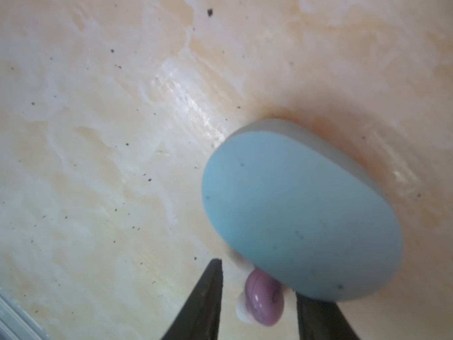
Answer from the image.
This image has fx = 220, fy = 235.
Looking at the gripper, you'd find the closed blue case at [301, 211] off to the right in this shot.
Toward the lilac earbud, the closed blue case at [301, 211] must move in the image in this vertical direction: down.
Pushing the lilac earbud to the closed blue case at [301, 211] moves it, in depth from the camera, closer
